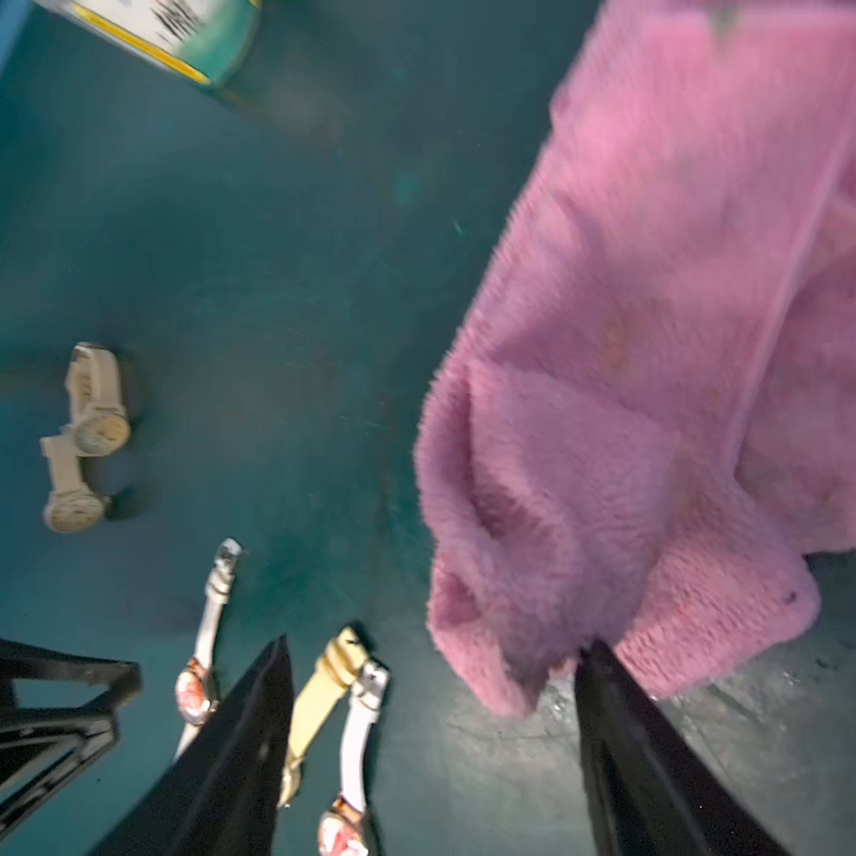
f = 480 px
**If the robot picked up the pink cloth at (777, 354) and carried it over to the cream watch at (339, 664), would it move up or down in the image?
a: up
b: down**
b

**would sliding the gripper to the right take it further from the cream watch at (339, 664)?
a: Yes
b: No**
a

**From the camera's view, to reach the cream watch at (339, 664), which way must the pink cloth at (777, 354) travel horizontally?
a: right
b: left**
b

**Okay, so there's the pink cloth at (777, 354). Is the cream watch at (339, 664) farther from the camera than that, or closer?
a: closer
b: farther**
b

